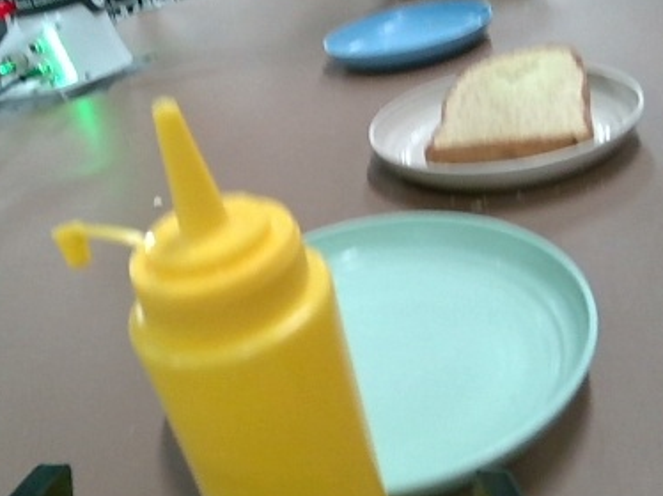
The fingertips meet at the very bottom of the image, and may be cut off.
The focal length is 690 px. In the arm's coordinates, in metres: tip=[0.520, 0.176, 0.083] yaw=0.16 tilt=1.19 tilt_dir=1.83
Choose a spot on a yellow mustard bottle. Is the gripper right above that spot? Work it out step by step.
Yellow mustard bottle: pixel (236, 330)
Going straight down, the gripper lands at: (279, 484)
Offset right in the picture ≈ 0.004 m
Offset up in the picture ≈ -0.002 m
Picture right, in the arm's axes = (cos(yaw), sin(yaw)) = (cos(0.16), sin(0.16)) = (0.987, 0.159)
Picture up, in the arm's axes = (-sin(yaw), cos(yaw)) = (-0.159, 0.987)
Move = offset right * picture right + offset up * picture up = 0.004 * (0.987, 0.159) + (-0.002) * (-0.159, 0.987) = (0.004, -0.001) m
Goal = tip + move = (0.520, 0.176) + (0.004, -0.001) = (0.524, 0.175) m
Length of the move = sqrt(0.004^2 + (-0.001)^2) = 0.004 m
Lined up (within 0.02 m)? 0.004 < 0.02, so yes
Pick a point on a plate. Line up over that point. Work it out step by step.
Plate: pixel (468, 312)
Going straight down, the gripper lands at: (279, 484)
Offset right in the picture ≈ 0.066 m
Offset up in the picture ≈ 0.169 m
Picture right, in the arm's axes = (cos(yaw), sin(yaw)) = (cos(0.16), sin(0.16)) = (0.987, 0.159)
Picture up, in the arm's axes = (-sin(yaw), cos(yaw)) = (-0.159, 0.987)
Move = offset right * picture right + offset up * picture up = 0.066 * (0.987, 0.159) + 0.169 * (-0.159, 0.987) = (0.038, 0.177) m
Goal = tip + move = (0.520, 0.176) + (0.038, 0.177) = (0.558, 0.353) m
Length of the move = sqrt(0.038^2 + 0.177^2) = 0.181 m
Already lined up (within 0.02 m)? 0.181 >= 0.02, so no
